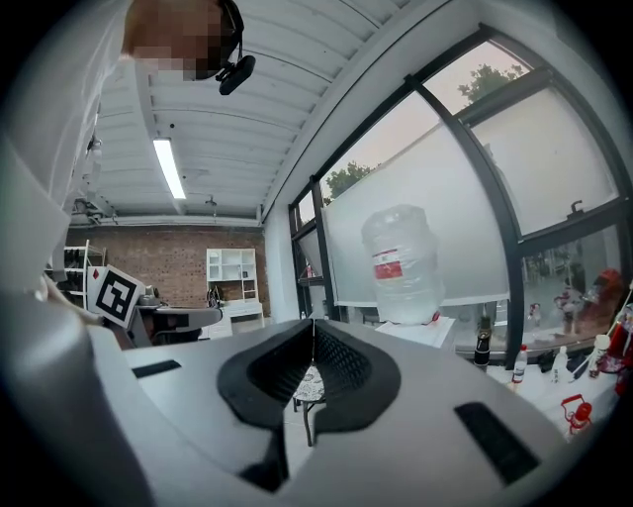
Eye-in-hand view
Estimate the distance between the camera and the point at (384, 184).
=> Roughly 119.7 cm.
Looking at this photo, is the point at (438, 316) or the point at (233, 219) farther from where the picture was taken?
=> The point at (233, 219).
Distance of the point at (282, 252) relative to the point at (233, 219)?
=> Roughly 143.3 cm.
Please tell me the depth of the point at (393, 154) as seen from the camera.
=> Roughly 110.5 cm.
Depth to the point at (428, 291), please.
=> Roughly 43.9 cm.
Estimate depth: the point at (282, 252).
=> Roughly 265.6 cm.
